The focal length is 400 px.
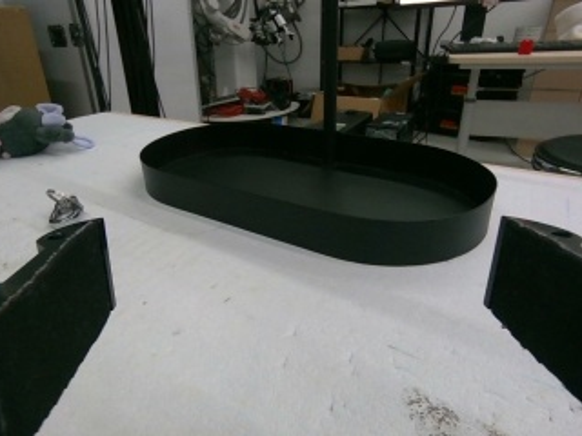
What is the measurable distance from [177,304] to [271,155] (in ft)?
0.775

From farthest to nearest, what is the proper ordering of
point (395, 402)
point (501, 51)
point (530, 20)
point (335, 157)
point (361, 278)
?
point (530, 20) → point (501, 51) → point (335, 157) → point (361, 278) → point (395, 402)

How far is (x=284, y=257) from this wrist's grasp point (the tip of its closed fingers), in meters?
0.131

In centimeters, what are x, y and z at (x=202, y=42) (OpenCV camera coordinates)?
(-63.4, -125.6, 277.3)

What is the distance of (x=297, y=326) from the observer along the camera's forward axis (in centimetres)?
18.8

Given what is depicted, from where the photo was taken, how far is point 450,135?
266.5cm

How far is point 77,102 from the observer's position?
6.867ft

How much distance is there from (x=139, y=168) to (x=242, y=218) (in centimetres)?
18.2

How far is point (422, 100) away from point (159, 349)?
9.083 ft

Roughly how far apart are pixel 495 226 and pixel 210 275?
0.625 ft

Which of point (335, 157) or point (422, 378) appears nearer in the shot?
point (422, 378)

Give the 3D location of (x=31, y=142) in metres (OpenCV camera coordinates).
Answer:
(-0.303, -0.088, 0.434)

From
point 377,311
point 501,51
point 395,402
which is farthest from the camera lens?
point 501,51

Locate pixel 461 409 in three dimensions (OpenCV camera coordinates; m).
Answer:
(0.062, 0.070, 0.149)

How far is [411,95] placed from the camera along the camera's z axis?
8.845 ft

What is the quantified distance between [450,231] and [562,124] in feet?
5.683

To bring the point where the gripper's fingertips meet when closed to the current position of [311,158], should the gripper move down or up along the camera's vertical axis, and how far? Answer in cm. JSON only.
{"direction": "up", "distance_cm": 6.6}

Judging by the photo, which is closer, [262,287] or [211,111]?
[262,287]

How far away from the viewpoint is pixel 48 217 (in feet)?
0.974

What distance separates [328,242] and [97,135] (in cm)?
42.4

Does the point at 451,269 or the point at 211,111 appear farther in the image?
the point at 211,111

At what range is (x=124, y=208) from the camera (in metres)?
0.308

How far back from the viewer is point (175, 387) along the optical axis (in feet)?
0.510

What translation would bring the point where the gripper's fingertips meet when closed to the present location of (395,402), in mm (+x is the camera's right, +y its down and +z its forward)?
(40, 61, 39)

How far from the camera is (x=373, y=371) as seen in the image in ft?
0.540

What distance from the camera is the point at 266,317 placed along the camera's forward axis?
0.194 metres

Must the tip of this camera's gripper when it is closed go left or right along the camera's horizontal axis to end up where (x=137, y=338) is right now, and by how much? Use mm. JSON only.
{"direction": "left", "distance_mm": 71}
